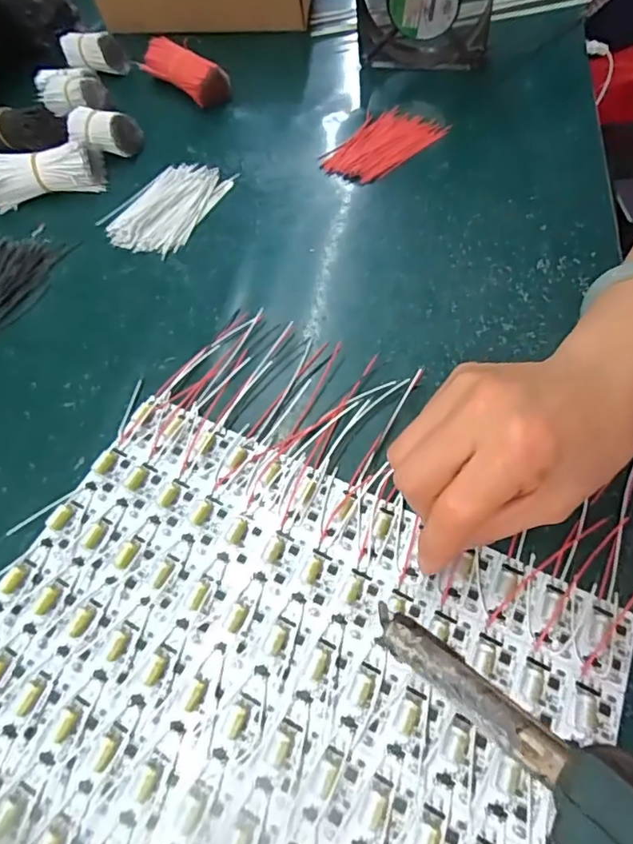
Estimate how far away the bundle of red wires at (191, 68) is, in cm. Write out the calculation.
Opposite edges: (147, 46), (230, 99)
Physical size: about 9.3 cm
Size in pixels = sqrt((230 - 147)^2 + (99 - 46)^2) = 98 px
Focal length: about 540 px
Distance from the camera = focal length * physical size / size in pixels = 540 * 9.3 / 98 = 51.2 cm
